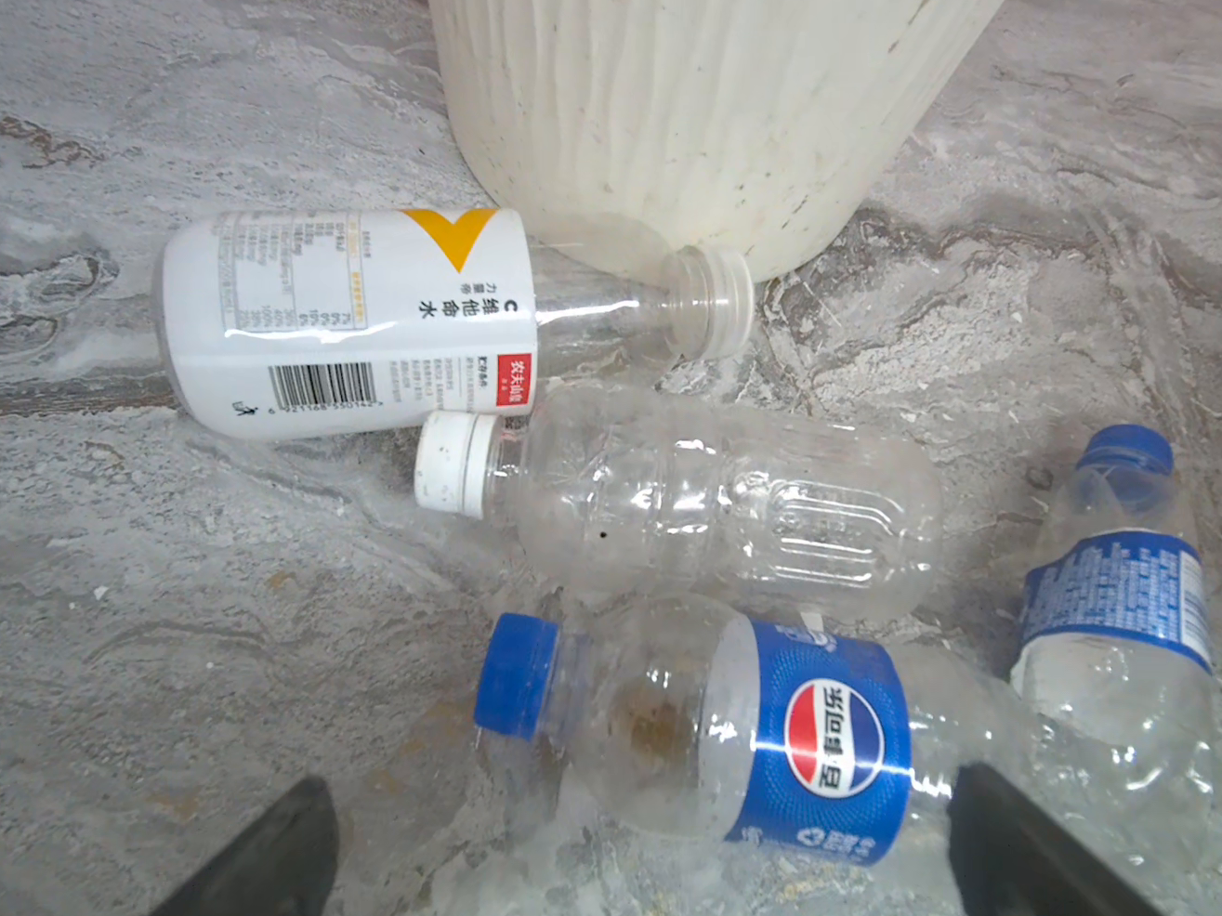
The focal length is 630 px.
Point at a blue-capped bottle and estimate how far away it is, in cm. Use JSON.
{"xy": [1116, 654], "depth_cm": 18.7}
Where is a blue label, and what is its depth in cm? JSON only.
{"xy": [824, 805], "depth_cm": 15.7}
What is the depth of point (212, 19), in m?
0.302
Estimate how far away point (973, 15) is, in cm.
19.9
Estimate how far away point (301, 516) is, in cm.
21.6
